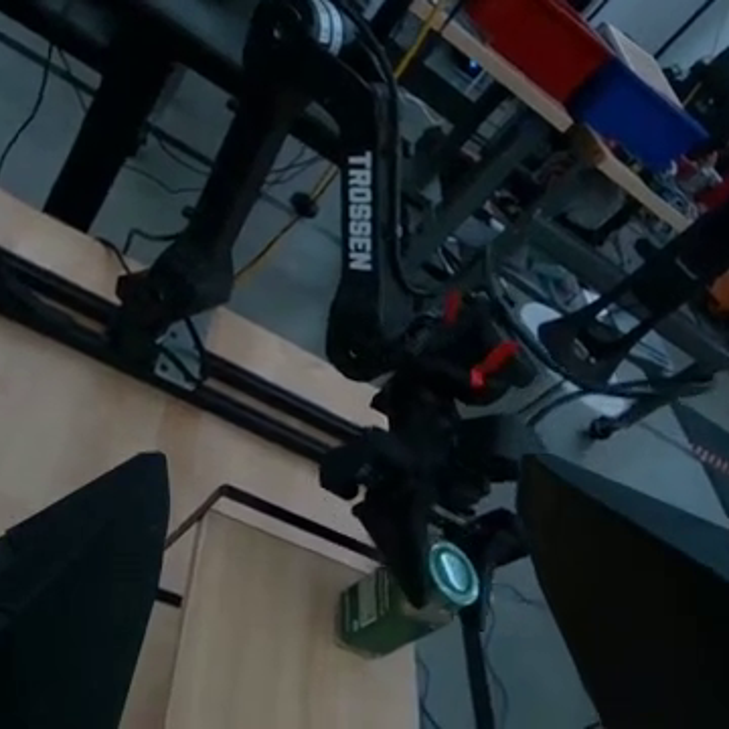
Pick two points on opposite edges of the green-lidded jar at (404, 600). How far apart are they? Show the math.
True span: about 11.0 cm
Opposite edges: (338, 633), (473, 566)
Span in the image = sqrt((473 - 338)^2 + (633 - 566)^2) = 151 px
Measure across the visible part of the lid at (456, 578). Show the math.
True span: about 4.3 cm
Opposite edges: (429, 551), (476, 598)
Span in the image = sqrt((476 - 429)^2 + (598 - 551)^2) = 66 px
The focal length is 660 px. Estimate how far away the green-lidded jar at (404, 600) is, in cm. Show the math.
Distance = focal length * true span / span in the image = 660 * 11.0 / 151 = 48.1 cm
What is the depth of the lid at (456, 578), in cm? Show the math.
Distance = focal length * true span / span in the image = 660 * 4.3 / 66 = 43.0 cm
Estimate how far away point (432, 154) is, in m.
2.910
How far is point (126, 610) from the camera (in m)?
0.086
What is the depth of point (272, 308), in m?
2.296
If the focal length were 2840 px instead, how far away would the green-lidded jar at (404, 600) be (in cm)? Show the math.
Distance = focal length * true span / span in the image = 2840 * 11.0 / 151 = 206.9 cm
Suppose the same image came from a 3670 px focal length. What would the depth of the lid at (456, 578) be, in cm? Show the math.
Distance = focal length * true span / span in the image = 3670 * 4.3 / 66 = 239.1 cm
